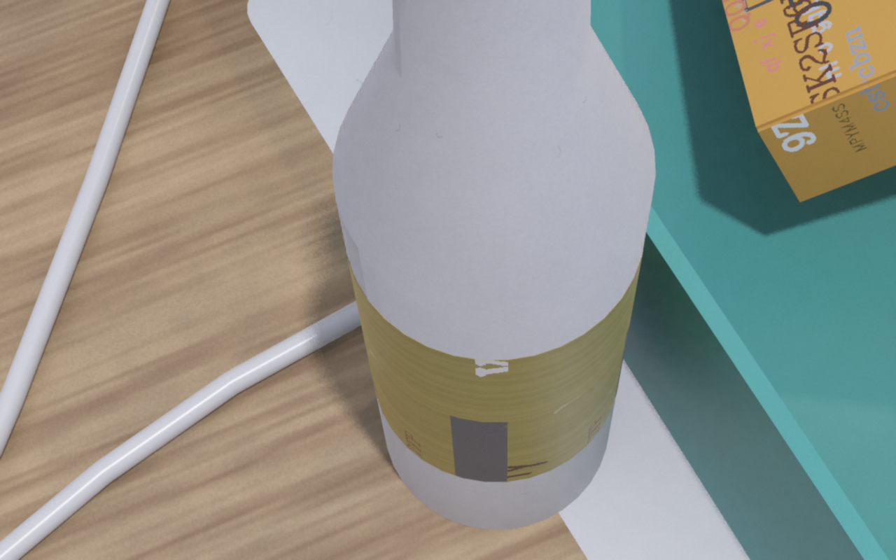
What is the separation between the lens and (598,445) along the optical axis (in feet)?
1.244

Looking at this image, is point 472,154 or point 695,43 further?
point 695,43

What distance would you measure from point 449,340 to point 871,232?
7.22 inches

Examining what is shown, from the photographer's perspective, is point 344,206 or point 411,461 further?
point 411,461

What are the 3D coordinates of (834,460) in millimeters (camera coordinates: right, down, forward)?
(100, 47, 399)

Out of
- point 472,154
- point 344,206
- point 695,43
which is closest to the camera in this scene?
point 472,154

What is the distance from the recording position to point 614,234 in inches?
10.70

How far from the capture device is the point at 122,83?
452 mm

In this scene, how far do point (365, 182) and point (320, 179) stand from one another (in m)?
0.177

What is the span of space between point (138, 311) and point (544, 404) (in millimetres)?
152

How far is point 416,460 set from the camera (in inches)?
14.54

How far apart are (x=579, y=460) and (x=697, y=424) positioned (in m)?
0.032

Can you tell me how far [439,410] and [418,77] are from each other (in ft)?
0.340

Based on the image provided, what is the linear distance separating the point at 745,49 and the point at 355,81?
0.409 ft

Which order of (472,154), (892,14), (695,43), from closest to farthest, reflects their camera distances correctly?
(472,154), (892,14), (695,43)

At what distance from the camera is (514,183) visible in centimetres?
25.2

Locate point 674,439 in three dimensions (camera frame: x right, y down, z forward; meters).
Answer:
(0.060, 0.042, 0.406)

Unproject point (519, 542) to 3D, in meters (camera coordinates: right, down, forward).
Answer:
(0.018, 0.068, 0.396)

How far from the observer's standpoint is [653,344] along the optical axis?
1.260 ft

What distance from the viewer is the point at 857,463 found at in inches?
15.68

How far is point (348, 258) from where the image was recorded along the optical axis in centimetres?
30.1

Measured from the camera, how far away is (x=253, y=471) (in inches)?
15.99

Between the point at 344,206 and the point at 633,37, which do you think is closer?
the point at 344,206
